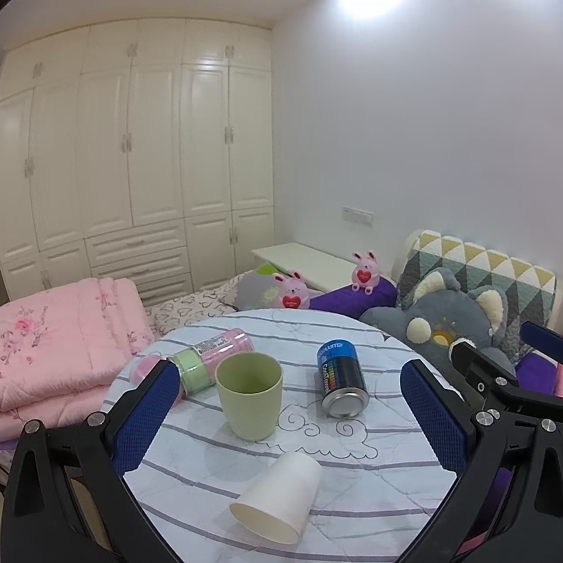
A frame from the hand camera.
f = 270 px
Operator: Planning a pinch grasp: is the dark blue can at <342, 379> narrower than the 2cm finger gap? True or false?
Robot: False
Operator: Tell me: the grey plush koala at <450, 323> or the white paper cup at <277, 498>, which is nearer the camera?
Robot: white paper cup
